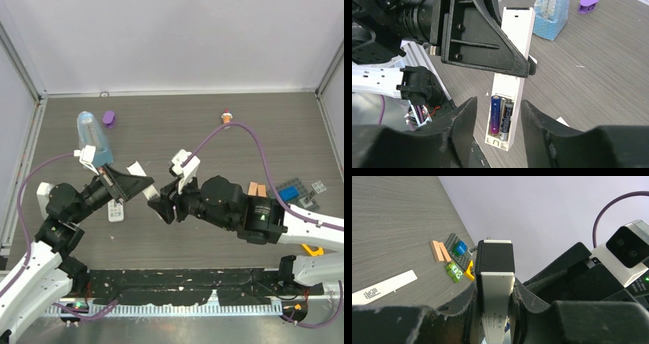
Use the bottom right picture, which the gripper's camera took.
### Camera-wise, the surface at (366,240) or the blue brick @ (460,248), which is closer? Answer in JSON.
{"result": "surface at (366,240)"}

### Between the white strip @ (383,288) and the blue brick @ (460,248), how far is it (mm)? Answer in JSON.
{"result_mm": 309}

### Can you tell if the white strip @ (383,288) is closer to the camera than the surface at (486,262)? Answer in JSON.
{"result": false}

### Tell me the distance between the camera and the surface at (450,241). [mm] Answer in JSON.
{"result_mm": 611}

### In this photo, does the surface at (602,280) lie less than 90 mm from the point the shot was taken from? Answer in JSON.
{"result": false}

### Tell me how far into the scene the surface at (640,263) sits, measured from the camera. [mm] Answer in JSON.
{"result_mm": 171}

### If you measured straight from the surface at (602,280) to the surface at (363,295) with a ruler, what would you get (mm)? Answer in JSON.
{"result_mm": 398}

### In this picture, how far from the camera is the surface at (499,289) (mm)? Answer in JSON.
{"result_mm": 94}

